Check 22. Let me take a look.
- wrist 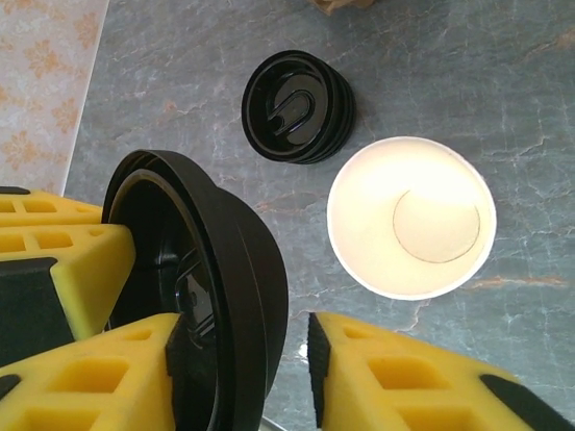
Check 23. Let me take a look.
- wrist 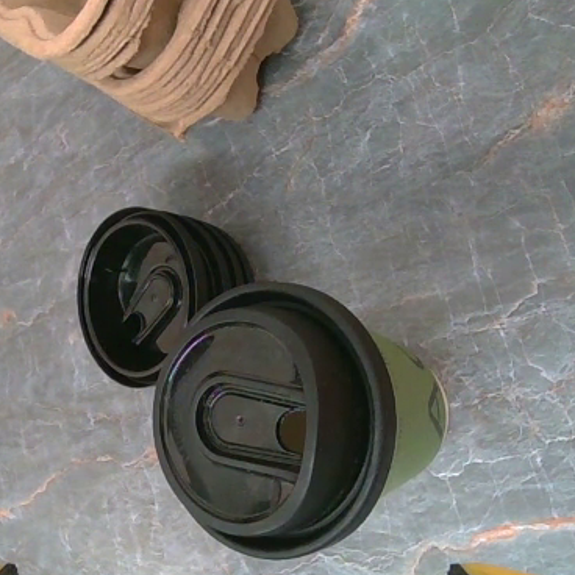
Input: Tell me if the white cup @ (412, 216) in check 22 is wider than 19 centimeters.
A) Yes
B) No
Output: B
